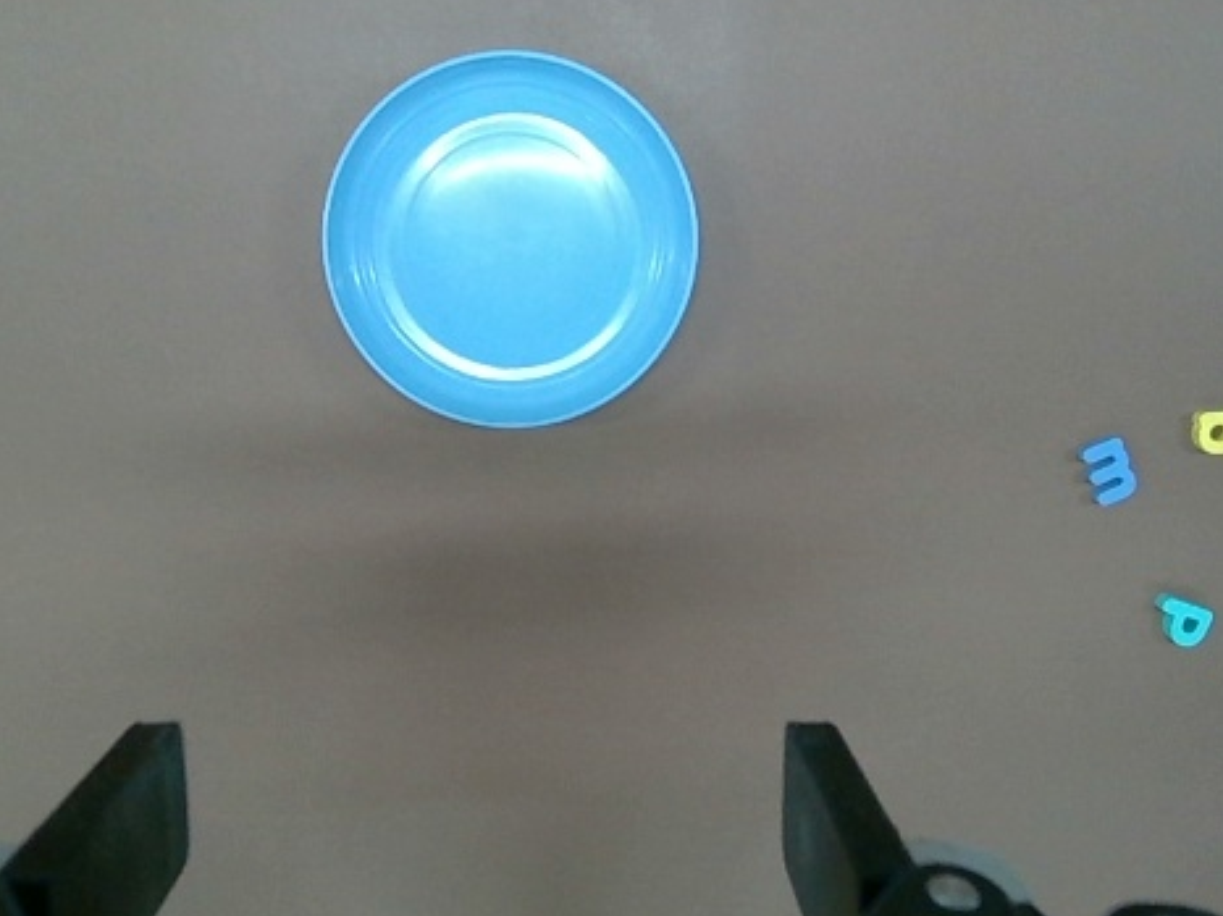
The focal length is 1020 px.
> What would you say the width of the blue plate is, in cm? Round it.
20 cm
